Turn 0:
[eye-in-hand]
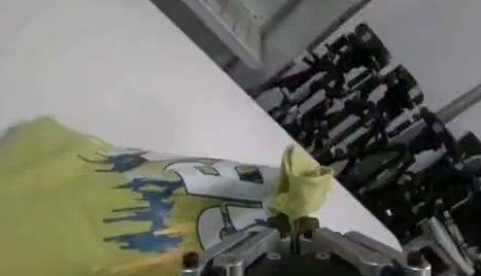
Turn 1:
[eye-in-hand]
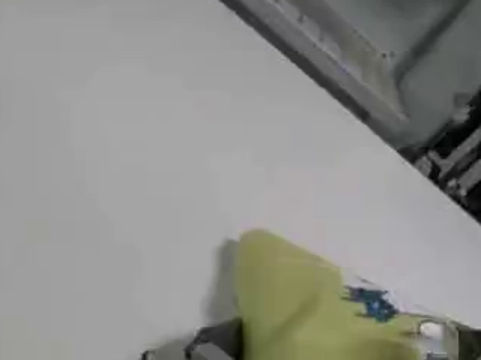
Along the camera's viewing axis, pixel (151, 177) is 0.3 m out.
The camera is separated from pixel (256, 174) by 0.3 m.
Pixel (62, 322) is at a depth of 0.2 m.
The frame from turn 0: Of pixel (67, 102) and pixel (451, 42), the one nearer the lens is pixel (67, 102).
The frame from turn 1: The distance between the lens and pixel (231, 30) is 0.5 m.
